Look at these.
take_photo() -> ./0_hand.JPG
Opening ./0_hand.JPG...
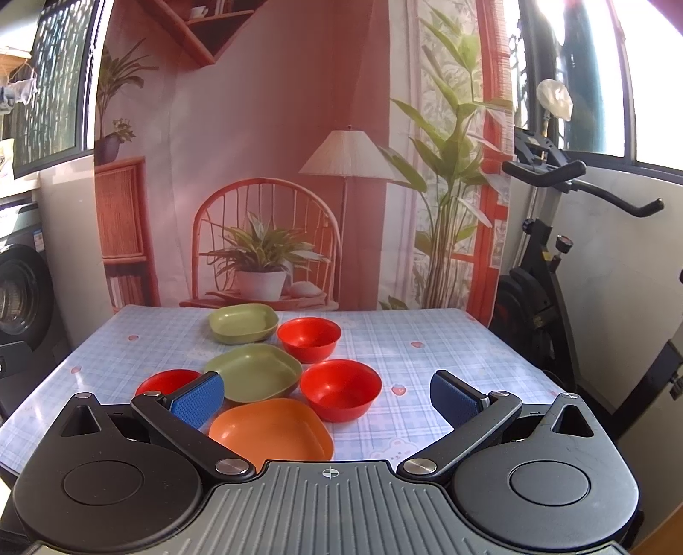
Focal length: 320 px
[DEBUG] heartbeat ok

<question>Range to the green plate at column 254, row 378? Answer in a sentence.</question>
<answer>The estimated depth of the green plate at column 254, row 378 from the camera is 521mm.</answer>
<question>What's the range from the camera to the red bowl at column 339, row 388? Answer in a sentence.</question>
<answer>The camera sees the red bowl at column 339, row 388 at a depth of 500mm.</answer>
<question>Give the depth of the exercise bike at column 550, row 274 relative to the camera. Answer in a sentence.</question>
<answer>The camera sees the exercise bike at column 550, row 274 at a depth of 786mm.</answer>
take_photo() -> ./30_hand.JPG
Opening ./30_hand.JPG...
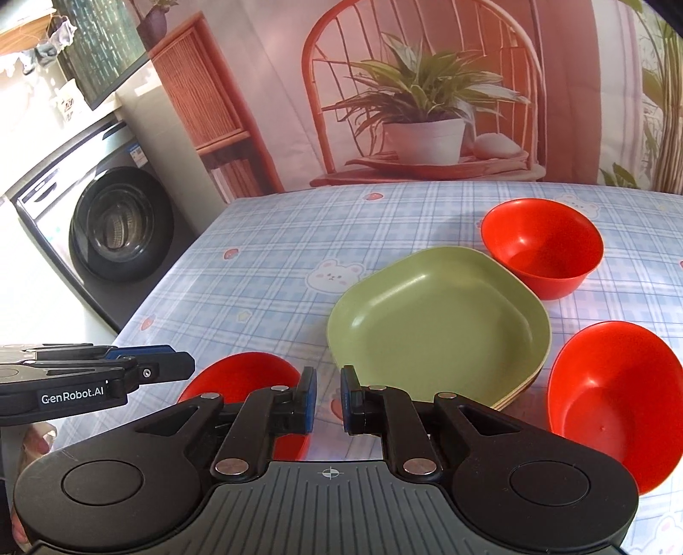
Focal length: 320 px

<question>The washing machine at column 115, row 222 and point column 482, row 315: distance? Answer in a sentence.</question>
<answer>From the washing machine at column 115, row 222 to point column 482, row 315 it is 1411mm.</answer>
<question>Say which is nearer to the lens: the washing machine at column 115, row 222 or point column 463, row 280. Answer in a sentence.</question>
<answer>Of the washing machine at column 115, row 222 and point column 463, row 280, the camera is closer to point column 463, row 280.</answer>
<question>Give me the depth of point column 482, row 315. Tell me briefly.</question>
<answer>Point column 482, row 315 appears at a camera distance of 244mm.</answer>
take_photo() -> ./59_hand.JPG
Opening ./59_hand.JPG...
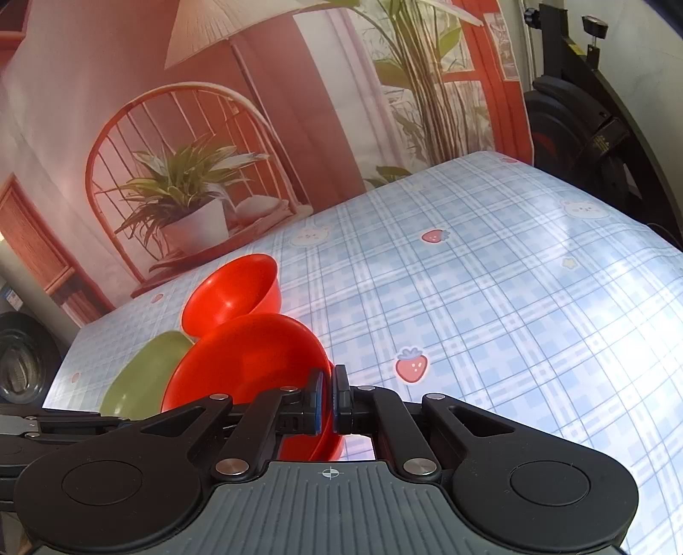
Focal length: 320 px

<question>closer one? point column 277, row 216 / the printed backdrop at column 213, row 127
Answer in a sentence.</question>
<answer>In this photo, of point column 277, row 216 and the printed backdrop at column 213, row 127, the one closer to the camera is the printed backdrop at column 213, row 127.</answer>
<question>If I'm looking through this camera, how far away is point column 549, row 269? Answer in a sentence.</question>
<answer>The distance from the camera to point column 549, row 269 is 236mm.</answer>
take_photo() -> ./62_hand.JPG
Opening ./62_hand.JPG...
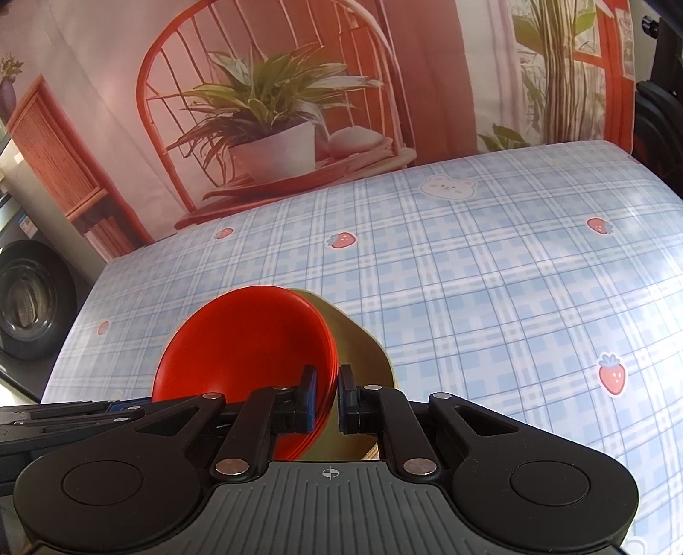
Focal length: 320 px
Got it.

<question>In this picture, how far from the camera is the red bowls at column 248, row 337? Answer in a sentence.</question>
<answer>The distance between the lens and the red bowls at column 248, row 337 is 194mm.</answer>
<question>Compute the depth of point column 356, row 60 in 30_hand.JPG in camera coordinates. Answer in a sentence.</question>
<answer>Looking through the camera, point column 356, row 60 in 30_hand.JPG is about 420mm away.</answer>
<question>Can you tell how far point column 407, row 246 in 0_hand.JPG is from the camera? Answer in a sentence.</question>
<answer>The z-distance from the camera to point column 407, row 246 in 0_hand.JPG is 872mm.</answer>
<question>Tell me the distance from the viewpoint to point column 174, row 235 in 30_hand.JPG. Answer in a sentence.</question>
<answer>The distance between the lens and point column 174, row 235 in 30_hand.JPG is 1359mm.</answer>
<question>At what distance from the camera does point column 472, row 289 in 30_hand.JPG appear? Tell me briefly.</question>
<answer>The depth of point column 472, row 289 in 30_hand.JPG is 258mm.</answer>
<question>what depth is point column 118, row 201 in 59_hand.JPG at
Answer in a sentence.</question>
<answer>Relative to the camera, point column 118, row 201 in 59_hand.JPG sits at a depth of 521mm.</answer>
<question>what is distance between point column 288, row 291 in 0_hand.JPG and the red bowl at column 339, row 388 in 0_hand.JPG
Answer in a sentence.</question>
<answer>The red bowl at column 339, row 388 in 0_hand.JPG lies at a distance from point column 288, row 291 in 0_hand.JPG of about 451mm.</answer>
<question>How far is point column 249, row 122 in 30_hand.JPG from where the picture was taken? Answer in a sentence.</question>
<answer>Relative to the camera, point column 249, row 122 in 30_hand.JPG sits at a depth of 573mm.</answer>
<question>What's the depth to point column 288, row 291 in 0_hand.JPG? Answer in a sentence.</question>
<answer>Point column 288, row 291 in 0_hand.JPG lies at roughly 899mm from the camera.</answer>
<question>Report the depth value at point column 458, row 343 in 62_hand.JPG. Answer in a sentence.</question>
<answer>The z-distance from the camera to point column 458, row 343 in 62_hand.JPG is 215mm.</answer>
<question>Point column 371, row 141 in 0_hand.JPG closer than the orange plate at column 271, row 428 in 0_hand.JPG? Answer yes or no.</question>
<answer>no</answer>
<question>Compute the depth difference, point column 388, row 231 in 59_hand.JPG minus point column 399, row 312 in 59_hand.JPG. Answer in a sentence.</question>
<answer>The distance from the camera to point column 388, row 231 in 59_hand.JPG exceeds that to point column 399, row 312 in 59_hand.JPG by 96mm.</answer>
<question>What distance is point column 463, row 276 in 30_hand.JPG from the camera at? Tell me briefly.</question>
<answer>The depth of point column 463, row 276 in 30_hand.JPG is 264mm.</answer>
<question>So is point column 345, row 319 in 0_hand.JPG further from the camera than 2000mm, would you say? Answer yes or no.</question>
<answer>no</answer>
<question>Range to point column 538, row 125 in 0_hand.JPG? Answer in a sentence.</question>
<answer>Seen from the camera, point column 538, row 125 in 0_hand.JPG lies at a depth of 1095mm.</answer>
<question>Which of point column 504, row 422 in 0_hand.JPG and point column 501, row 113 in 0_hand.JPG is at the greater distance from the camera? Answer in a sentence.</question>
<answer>Looking at point column 504, row 422 in 0_hand.JPG and point column 501, row 113 in 0_hand.JPG, the one further back is point column 501, row 113 in 0_hand.JPG.</answer>
